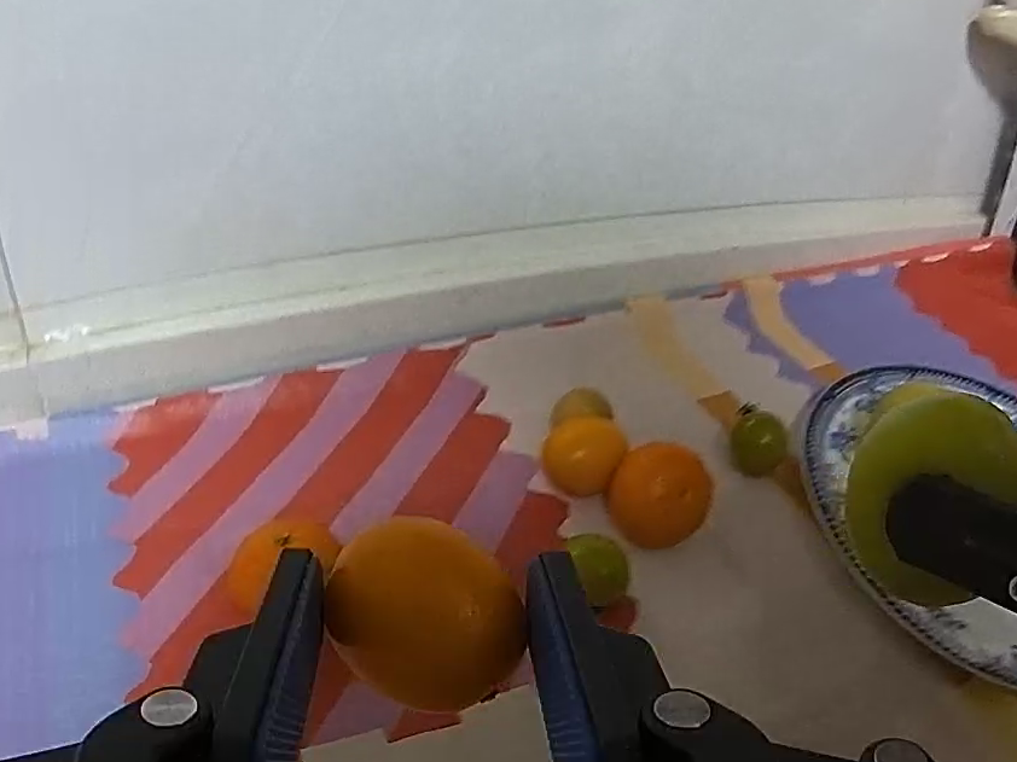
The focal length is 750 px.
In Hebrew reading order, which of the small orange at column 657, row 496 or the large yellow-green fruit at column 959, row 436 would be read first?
the large yellow-green fruit
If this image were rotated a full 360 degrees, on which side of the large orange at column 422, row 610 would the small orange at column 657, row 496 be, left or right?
right
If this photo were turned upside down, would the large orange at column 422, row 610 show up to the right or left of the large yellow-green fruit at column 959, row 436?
right
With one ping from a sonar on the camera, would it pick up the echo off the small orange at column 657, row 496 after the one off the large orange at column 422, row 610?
yes
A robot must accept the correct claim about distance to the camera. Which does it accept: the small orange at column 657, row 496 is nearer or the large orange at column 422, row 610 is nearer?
the large orange is nearer
